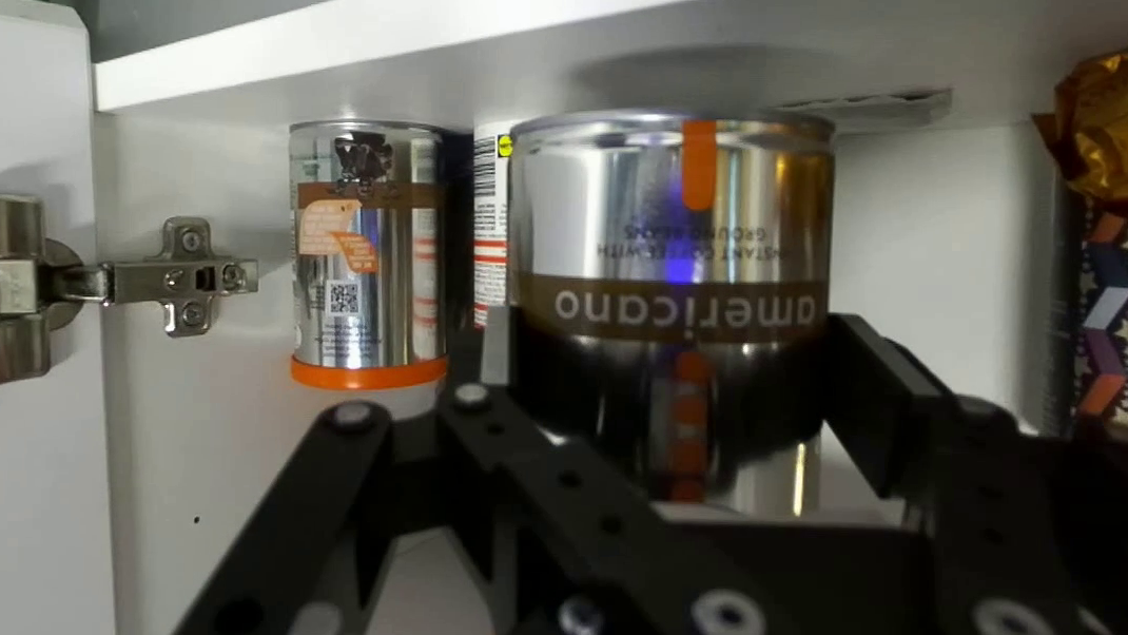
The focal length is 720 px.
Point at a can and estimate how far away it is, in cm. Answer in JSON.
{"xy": [669, 200], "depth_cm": 13.8}
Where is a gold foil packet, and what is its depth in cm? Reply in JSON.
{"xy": [1115, 130], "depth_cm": 17.9}
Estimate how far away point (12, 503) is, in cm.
26.6
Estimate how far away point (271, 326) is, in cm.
35.2
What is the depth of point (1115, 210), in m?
0.19
